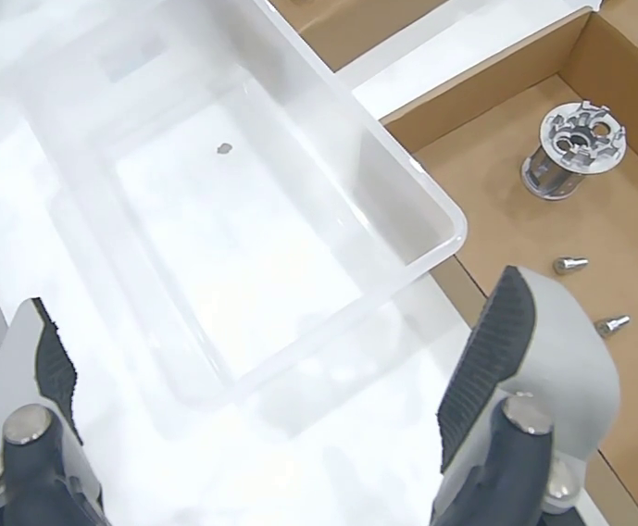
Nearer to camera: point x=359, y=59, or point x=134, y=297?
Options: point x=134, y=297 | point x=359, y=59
point x=134, y=297
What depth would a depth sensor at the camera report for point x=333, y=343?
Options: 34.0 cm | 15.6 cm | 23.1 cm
34.0 cm
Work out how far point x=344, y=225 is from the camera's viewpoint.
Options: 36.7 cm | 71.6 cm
36.7 cm
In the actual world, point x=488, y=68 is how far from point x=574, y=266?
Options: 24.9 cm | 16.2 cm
16.2 cm
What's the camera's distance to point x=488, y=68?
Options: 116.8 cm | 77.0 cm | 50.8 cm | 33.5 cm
33.5 cm
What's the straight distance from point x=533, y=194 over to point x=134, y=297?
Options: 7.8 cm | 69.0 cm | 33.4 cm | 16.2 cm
33.4 cm
